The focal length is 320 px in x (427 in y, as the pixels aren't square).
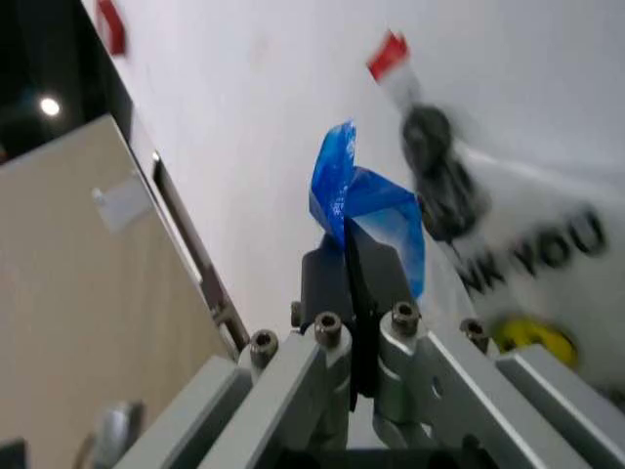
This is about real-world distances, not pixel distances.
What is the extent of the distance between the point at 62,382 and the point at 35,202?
0.79 m

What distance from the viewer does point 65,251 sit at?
1846 millimetres

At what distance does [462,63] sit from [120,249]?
2.13 m

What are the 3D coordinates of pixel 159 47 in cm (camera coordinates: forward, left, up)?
(79.7, 38.1, 35.5)

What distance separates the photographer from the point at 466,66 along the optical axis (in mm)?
361

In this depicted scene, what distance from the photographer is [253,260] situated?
84.1 centimetres

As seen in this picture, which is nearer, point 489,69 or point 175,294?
point 489,69

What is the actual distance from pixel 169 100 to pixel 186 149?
0.338 feet

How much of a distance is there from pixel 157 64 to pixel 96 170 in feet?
4.93

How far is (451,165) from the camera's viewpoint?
0.38 meters

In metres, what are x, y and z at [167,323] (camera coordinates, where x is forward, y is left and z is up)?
(2.037, 0.921, -0.428)

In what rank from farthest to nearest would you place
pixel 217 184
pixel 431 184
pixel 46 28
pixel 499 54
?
pixel 46 28, pixel 217 184, pixel 431 184, pixel 499 54

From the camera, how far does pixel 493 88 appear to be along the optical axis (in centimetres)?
35.0

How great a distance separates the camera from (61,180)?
1898 mm

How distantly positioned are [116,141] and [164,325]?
969 millimetres

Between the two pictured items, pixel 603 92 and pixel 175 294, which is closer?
pixel 603 92

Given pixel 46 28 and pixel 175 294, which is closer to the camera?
pixel 175 294

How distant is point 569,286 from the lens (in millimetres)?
327

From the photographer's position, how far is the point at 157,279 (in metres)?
2.06

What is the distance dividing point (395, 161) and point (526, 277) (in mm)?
197

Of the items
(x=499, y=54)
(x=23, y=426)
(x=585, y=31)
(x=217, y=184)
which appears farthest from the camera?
(x=23, y=426)

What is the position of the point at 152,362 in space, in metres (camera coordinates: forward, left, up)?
(1.961, 0.980, -0.595)

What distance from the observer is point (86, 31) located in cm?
370.7
